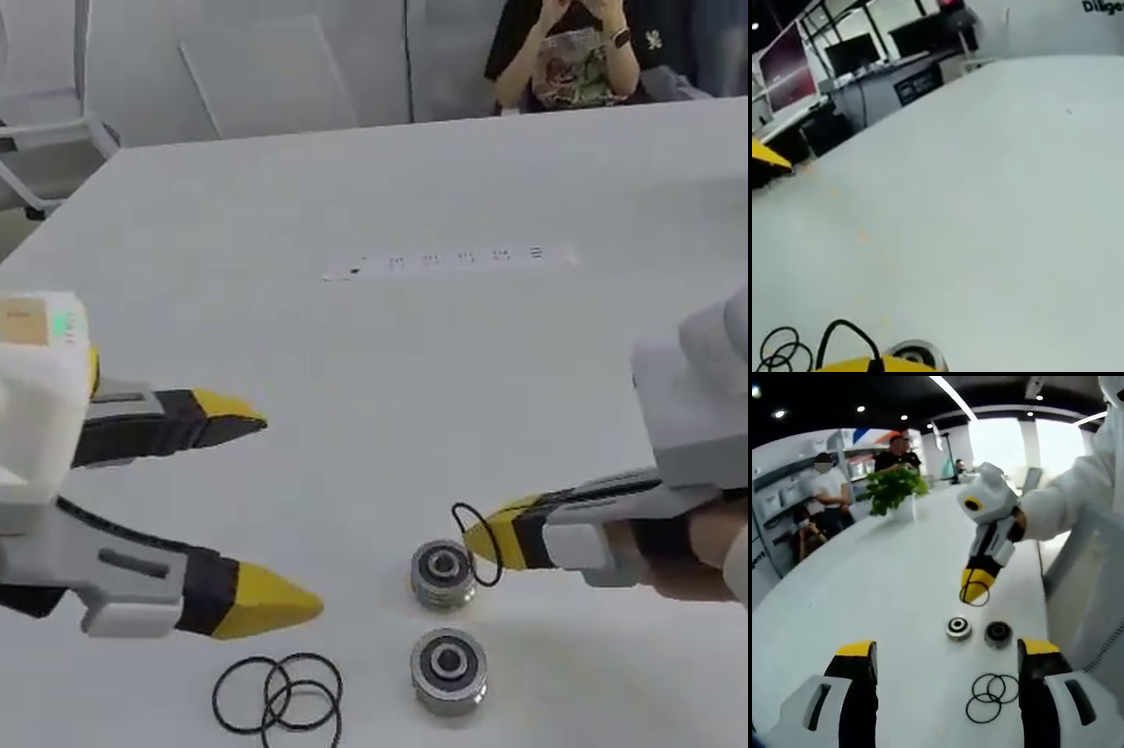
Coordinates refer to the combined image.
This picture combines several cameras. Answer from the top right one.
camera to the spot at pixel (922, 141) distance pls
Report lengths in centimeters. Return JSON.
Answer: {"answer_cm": 50.5}
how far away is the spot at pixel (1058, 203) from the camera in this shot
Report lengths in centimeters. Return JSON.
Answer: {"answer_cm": 26.2}
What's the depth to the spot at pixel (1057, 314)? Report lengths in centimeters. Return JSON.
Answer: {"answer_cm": 16.7}
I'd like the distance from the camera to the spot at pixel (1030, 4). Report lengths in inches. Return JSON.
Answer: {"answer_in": 68.8}
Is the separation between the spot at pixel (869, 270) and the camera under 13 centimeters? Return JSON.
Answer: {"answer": false}
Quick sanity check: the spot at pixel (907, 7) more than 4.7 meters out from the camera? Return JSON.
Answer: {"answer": false}
